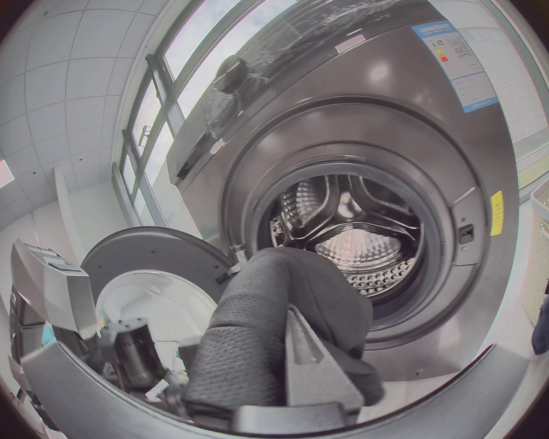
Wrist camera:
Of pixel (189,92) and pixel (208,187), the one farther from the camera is pixel (189,92).
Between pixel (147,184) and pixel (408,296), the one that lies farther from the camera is pixel (147,184).
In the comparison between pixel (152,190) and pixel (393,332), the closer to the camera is pixel (393,332).
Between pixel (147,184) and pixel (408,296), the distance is 124.8 in.
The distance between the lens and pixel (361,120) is 5.7 in.
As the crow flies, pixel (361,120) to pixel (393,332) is 13.9 in.
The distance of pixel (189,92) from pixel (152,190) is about 71.4 in.
